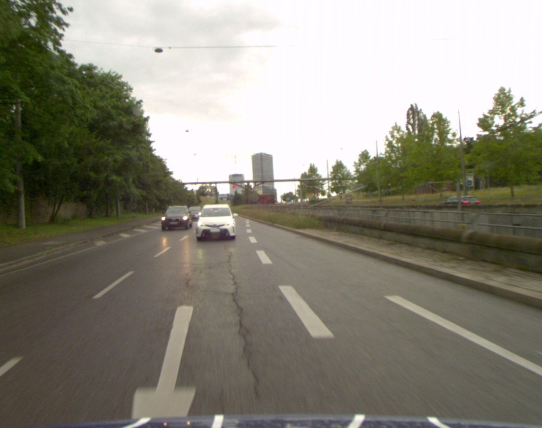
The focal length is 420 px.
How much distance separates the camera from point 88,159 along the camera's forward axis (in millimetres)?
28766

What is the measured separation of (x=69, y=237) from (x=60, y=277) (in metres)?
12.0

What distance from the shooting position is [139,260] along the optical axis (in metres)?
12.5

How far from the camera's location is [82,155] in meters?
29.7

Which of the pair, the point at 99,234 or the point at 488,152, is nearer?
the point at 99,234

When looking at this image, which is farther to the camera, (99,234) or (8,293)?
(99,234)

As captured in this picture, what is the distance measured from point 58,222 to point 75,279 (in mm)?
23712

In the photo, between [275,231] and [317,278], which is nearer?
[317,278]

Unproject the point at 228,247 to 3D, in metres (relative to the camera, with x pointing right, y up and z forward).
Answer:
(-1.73, -1.25, 15.65)

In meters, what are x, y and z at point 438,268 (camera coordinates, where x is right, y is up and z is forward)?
(3.38, -1.13, 9.17)

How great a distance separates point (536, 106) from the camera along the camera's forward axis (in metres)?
48.7

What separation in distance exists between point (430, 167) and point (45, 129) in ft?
198

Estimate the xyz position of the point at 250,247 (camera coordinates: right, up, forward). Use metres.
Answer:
(-0.84, -1.19, 14.93)

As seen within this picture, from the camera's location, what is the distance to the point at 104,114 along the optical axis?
37.0 meters

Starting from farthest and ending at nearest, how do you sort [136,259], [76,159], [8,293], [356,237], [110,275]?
[76,159]
[356,237]
[136,259]
[110,275]
[8,293]

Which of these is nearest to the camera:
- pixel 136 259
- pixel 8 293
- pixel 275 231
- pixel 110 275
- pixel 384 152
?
pixel 8 293

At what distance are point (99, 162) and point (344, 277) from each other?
25.0 metres

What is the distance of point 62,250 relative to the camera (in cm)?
1452

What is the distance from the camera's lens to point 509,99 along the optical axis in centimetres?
4833

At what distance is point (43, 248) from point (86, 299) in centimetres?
935

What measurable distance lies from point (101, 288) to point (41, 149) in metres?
17.9

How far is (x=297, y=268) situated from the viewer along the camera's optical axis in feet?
34.4

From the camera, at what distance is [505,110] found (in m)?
49.2
